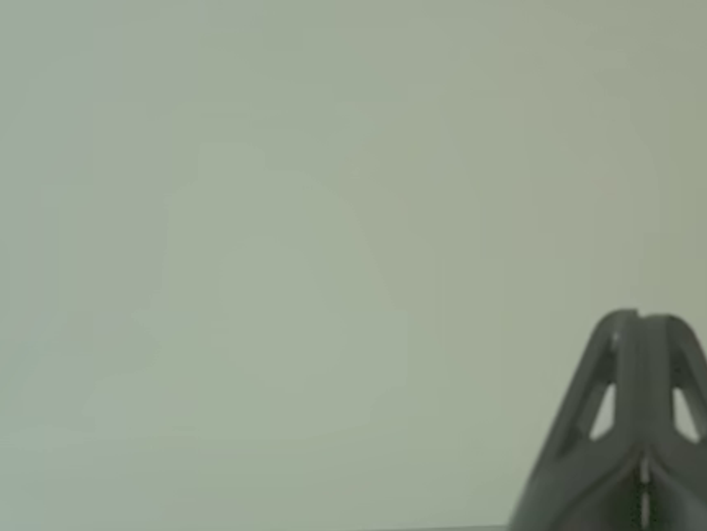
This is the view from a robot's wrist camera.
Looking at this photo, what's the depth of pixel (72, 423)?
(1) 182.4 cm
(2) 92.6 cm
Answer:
2
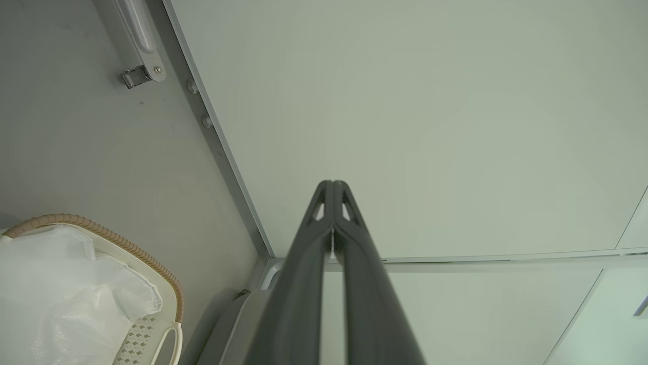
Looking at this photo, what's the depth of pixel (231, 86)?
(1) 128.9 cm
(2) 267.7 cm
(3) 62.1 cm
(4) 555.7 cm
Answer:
3
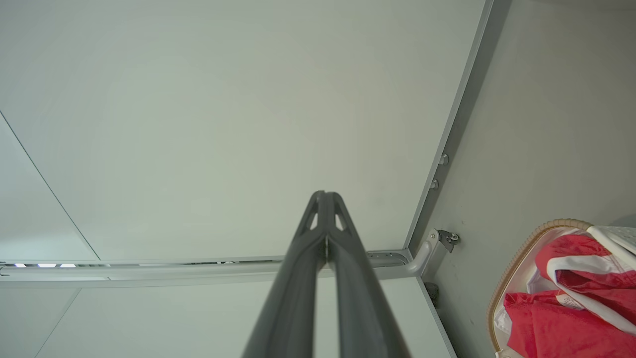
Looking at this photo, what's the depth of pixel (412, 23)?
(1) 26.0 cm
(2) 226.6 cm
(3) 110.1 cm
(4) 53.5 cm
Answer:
4
